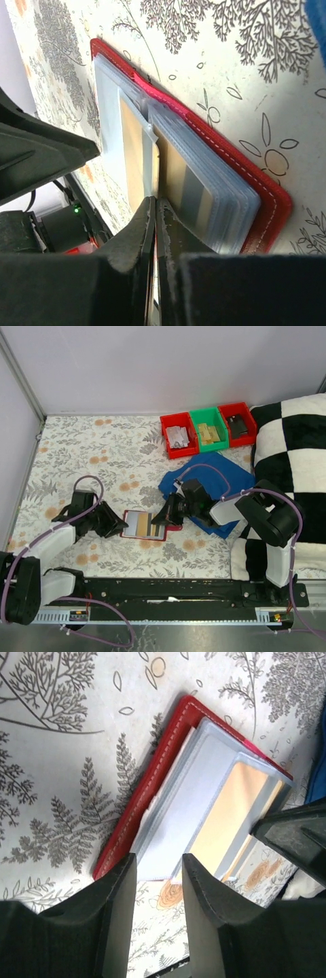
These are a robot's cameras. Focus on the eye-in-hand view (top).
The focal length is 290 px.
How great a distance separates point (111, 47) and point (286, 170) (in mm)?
129

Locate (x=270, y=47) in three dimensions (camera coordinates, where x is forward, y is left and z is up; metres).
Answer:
(0.084, -0.030, 0.033)

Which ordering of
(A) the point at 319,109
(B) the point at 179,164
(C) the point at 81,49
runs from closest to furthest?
(A) the point at 319,109, (B) the point at 179,164, (C) the point at 81,49

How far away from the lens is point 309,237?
95 millimetres

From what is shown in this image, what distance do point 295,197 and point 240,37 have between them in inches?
2.10

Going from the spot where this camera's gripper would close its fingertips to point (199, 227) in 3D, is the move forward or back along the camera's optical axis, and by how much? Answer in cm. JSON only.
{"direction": "back", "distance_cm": 3.0}

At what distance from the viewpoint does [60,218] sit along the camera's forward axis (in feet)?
1.366

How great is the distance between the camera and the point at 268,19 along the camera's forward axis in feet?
0.267

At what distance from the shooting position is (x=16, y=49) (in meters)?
0.535

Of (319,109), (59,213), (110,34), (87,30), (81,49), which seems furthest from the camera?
(59,213)

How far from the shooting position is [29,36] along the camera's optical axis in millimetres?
381

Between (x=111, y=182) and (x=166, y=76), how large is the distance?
0.165 metres

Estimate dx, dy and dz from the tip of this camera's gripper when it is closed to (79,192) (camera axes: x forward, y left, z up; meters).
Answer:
(0.301, 0.126, -0.026)

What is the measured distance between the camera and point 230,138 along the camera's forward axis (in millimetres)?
112

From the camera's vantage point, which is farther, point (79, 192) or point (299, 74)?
point (79, 192)

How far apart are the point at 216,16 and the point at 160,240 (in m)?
0.075

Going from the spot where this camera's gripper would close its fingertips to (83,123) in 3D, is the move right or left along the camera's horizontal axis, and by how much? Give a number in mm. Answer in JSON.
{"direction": "left", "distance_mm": 77}

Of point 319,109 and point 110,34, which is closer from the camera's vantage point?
point 319,109

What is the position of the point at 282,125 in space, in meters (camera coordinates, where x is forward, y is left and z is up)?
(0.090, -0.036, 0.011)

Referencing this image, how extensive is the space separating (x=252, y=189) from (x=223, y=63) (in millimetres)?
45

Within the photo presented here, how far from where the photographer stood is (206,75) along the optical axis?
0.365 feet

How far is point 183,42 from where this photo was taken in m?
0.116

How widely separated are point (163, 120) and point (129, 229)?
0.055m

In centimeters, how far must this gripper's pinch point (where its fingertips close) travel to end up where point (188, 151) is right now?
4.2

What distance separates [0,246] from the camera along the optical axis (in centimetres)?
36.4

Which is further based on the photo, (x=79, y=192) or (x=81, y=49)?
(x=79, y=192)

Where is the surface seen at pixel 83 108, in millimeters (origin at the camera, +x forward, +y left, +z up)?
(276, 75, 51)
